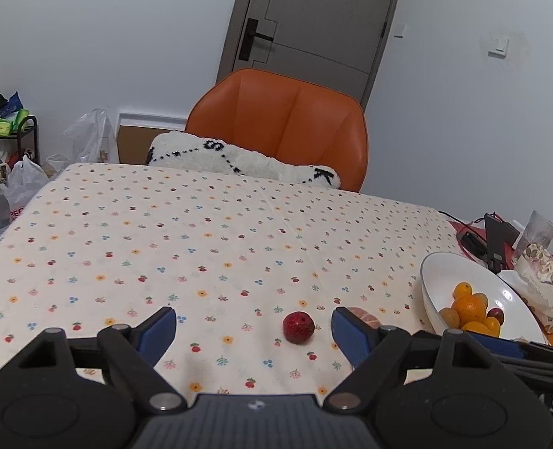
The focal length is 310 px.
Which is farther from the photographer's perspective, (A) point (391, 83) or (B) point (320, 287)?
(A) point (391, 83)

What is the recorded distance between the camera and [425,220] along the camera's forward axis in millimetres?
541

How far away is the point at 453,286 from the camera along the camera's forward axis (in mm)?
337

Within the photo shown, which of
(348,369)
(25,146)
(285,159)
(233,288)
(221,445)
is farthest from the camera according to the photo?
(25,146)

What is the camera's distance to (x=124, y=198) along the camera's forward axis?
1.101 ft

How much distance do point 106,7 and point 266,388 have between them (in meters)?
1.722

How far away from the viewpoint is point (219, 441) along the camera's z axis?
45 mm

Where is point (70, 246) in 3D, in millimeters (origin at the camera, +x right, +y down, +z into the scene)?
(-193, 19, 241)

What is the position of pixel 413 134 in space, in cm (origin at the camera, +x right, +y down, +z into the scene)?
(66.8, -43.7, 133.1)

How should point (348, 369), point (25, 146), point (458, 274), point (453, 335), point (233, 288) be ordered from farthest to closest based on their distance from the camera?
point (25, 146) → point (458, 274) → point (233, 288) → point (348, 369) → point (453, 335)

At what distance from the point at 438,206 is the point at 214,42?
4.332 feet

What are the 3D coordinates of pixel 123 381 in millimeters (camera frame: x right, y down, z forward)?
(-39, 40, 63)

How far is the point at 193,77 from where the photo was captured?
1.423 metres

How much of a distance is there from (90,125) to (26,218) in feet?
3.911

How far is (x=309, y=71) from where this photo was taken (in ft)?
5.052

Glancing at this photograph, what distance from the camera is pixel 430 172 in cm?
122.1

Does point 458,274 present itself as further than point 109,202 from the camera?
Yes

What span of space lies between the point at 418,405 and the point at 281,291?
0.223m

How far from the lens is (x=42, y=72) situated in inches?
44.29

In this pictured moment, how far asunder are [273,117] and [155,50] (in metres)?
0.982

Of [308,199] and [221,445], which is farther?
[308,199]

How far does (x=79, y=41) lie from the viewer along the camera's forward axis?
3.670 ft

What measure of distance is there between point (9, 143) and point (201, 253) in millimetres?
1609
